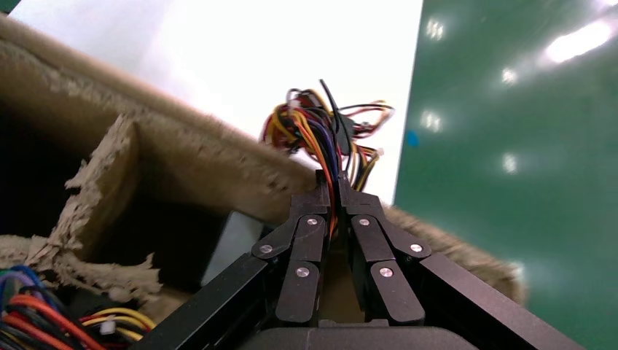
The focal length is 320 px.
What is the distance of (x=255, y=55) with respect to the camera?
0.50m

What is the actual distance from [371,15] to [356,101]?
8.44 inches

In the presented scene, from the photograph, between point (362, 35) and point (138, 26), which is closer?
point (138, 26)

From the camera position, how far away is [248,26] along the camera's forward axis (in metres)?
0.51

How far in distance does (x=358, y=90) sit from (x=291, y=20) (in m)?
0.17

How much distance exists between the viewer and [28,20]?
1.222 ft

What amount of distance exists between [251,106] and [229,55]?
85 mm

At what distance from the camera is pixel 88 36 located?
396 mm

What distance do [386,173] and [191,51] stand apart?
36.5cm

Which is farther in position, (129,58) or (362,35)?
(362,35)

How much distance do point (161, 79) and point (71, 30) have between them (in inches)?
4.48

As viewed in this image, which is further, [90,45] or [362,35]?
[362,35]

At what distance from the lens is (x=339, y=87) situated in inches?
22.03

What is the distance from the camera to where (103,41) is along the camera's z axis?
1.319 ft

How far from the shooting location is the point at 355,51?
1.966ft

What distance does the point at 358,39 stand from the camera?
612 mm

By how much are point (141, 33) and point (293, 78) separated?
0.735ft

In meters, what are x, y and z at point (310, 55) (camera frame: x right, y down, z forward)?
(-0.002, -0.214, 0.549)

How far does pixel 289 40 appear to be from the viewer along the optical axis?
21.11 inches

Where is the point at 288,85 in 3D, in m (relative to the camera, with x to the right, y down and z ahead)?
(-0.036, -0.150, 0.513)

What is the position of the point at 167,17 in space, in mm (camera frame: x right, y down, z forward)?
(-205, -230, 449)
